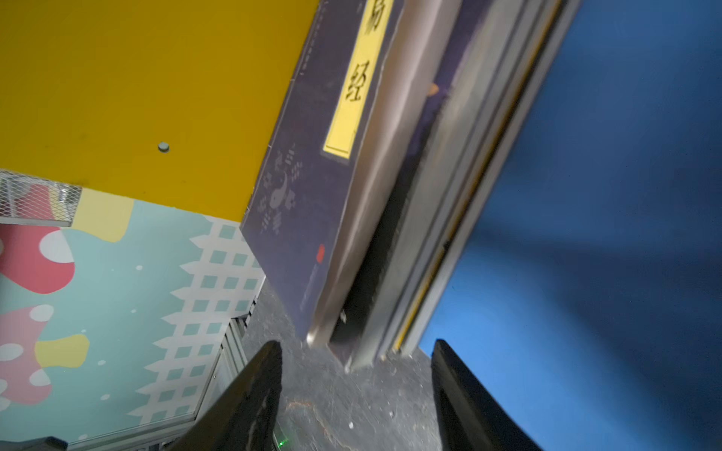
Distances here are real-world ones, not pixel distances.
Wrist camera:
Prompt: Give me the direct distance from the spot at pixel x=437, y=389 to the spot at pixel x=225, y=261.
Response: 60.9 centimeters

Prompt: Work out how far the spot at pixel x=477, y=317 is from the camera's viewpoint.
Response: 13.1 centimeters

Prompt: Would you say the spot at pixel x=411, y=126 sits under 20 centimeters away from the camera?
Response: yes

